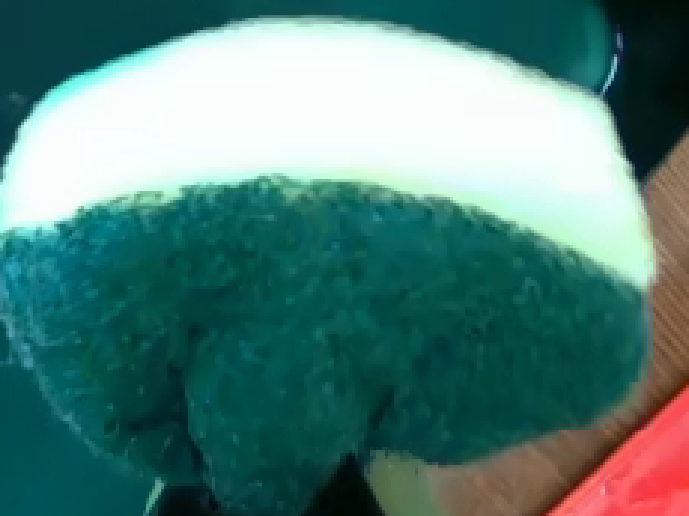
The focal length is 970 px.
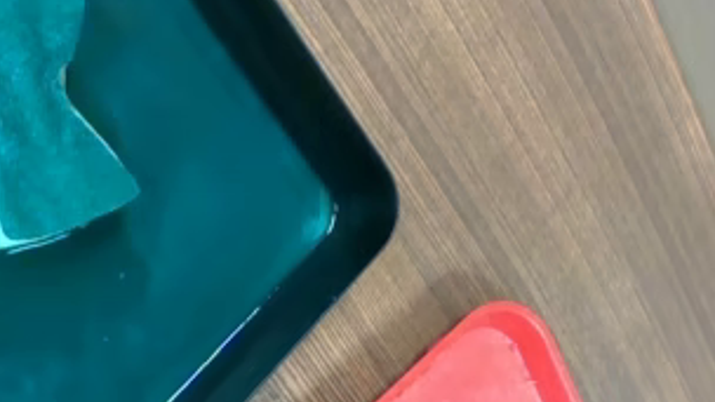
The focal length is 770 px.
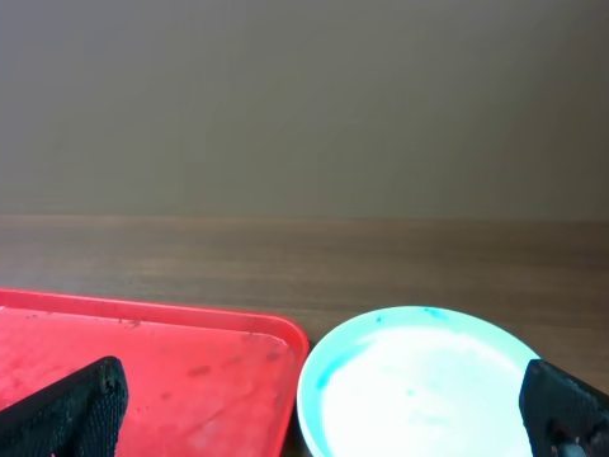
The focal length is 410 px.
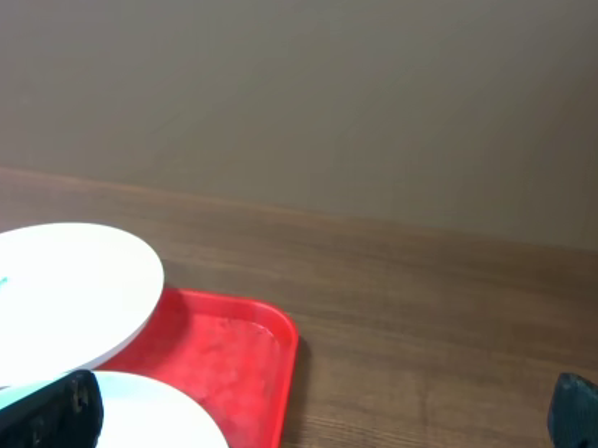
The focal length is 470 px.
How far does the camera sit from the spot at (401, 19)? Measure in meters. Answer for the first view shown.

0.25

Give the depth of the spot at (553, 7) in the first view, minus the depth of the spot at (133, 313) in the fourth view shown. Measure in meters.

-0.11

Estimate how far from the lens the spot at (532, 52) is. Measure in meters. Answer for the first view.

0.26

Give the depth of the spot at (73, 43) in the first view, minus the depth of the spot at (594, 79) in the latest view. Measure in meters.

-0.27

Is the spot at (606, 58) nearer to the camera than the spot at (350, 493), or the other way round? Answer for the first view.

spot at (350, 493)

